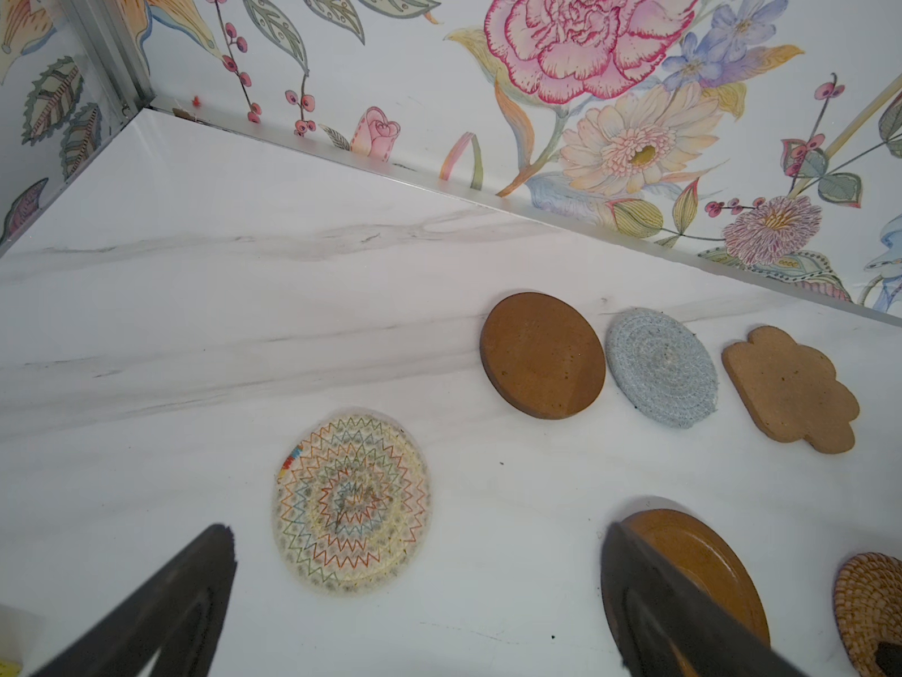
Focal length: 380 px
The cream woven coaster located at [350, 503] is roughly 103 mm across.
Straight-line distance, the grey woven coaster located at [660, 368] to the white marble tabletop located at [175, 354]: 398 mm.
The z-distance from the camera to the cream woven coaster located at [350, 503] is 251 mm.
The straight-line distance between the tan flower-shaped coaster located at [790, 389] and the plain dark brown disc coaster located at [542, 354] is 242 mm.
